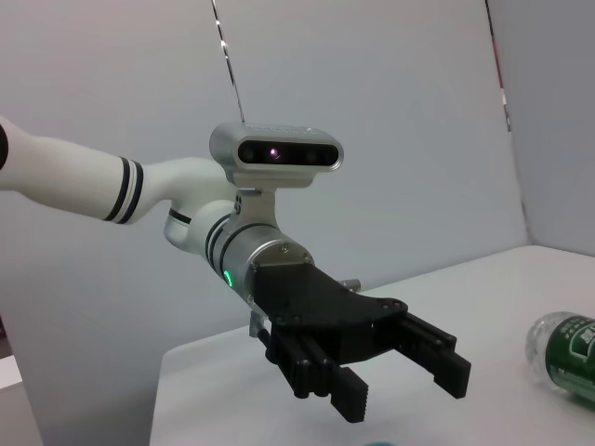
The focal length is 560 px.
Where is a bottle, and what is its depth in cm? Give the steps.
Position in the image: (567, 358)
Edge pixels: (559, 311), (559, 394)
Size in the image = 394 - 311 = 83 px
True size: about 6.6 cm
Depth = focal length * true size / size in the image = 560 * 6.6 / 83 = 44.5 cm
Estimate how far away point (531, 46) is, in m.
0.782
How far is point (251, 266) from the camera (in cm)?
40.7
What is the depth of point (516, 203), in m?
0.896
